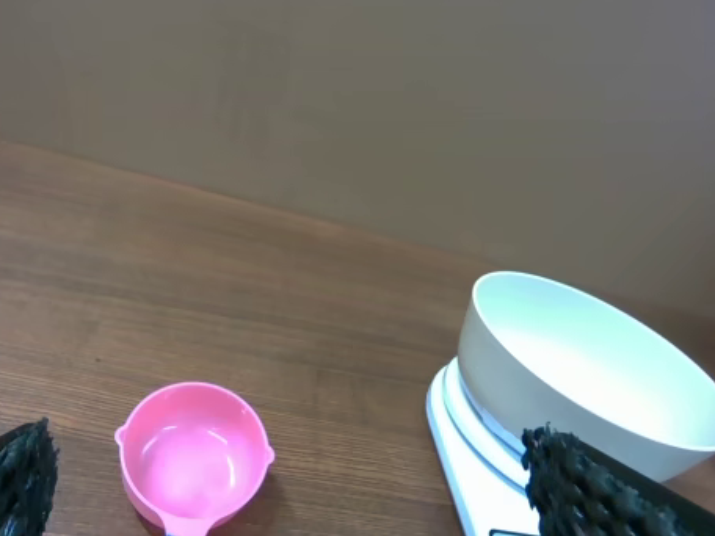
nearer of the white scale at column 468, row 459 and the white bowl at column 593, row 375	The white scale
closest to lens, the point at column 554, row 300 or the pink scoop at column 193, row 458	The pink scoop at column 193, row 458
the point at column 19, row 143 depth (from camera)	532mm
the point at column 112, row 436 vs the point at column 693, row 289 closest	The point at column 112, row 436
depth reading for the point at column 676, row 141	641mm
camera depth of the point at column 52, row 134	542mm
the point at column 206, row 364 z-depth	346mm
